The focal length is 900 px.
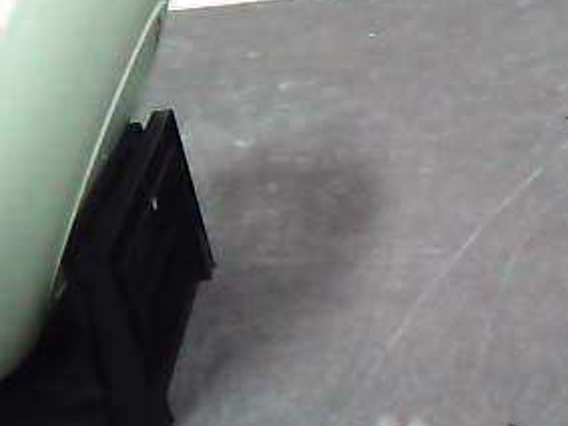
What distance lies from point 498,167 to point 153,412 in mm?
224

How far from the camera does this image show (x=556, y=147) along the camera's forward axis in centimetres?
45.8

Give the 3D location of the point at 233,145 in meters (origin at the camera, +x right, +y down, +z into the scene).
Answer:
(-0.028, -0.038, 0.524)

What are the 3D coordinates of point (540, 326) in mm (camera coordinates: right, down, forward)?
(98, 43, 335)

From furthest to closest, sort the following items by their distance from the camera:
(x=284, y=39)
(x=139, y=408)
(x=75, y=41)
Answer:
(x=284, y=39), (x=139, y=408), (x=75, y=41)

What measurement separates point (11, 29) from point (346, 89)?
350 millimetres

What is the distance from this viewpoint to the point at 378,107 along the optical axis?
53.8 cm

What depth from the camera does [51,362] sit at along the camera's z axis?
0.313m

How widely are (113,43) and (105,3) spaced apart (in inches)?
0.43

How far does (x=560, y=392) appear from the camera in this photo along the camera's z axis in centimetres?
30.2

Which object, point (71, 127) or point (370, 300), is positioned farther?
point (370, 300)

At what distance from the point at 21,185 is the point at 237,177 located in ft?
0.814

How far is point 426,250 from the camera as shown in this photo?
396mm

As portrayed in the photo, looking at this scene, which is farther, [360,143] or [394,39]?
[394,39]

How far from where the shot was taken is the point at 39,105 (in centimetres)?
24.1

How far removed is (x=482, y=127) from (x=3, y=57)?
31.1cm

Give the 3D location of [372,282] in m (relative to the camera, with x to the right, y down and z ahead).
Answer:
(0.037, 0.029, 0.381)

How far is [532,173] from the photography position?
439 millimetres

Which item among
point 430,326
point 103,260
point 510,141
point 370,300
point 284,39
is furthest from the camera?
point 284,39

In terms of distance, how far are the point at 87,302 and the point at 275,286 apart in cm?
11.5

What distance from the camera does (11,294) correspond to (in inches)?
10.24

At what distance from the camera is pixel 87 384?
31.3 cm

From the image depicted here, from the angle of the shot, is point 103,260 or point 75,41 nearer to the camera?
point 75,41
